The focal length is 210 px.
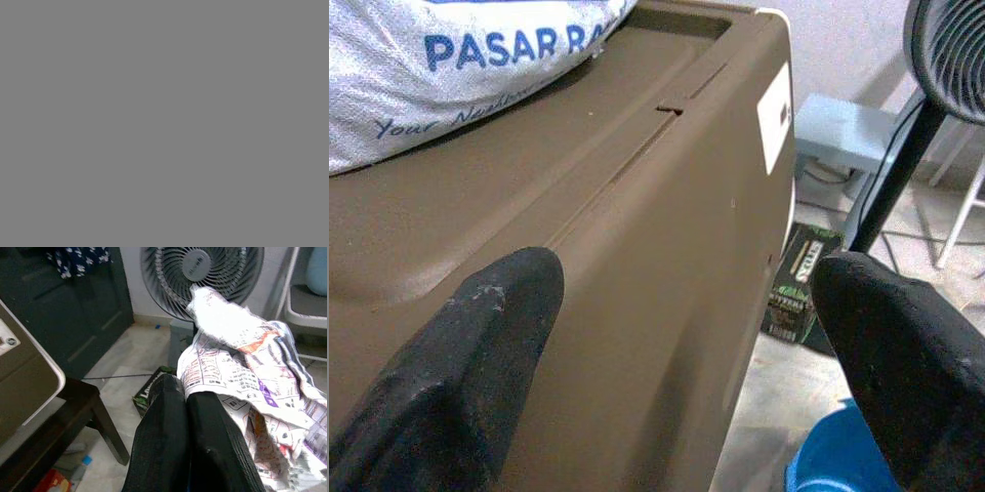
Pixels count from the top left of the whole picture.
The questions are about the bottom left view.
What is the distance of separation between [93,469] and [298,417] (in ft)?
2.887

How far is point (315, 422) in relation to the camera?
93mm

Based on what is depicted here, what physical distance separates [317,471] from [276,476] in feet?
0.052

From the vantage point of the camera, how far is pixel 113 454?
2.523ft

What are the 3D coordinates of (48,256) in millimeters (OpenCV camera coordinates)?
(-478, -464, 860)

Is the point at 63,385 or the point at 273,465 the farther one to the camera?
the point at 63,385

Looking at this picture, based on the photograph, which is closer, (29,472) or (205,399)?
(205,399)

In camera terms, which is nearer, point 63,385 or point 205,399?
point 205,399

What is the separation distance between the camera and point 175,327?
1.005m

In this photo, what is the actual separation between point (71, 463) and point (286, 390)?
3.061ft

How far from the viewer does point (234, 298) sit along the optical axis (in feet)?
1.524

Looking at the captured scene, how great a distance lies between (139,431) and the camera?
0.212 feet

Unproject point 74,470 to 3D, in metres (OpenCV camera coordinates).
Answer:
(-0.350, 0.403, 0.816)

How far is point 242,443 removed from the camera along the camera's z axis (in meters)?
0.062

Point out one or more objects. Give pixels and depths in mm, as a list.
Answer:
- crumpled newspaper (240, 364): 103 mm

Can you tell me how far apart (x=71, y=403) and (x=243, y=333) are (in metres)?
0.496

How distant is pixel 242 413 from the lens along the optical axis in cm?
9.5

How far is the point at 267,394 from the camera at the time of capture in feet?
0.310
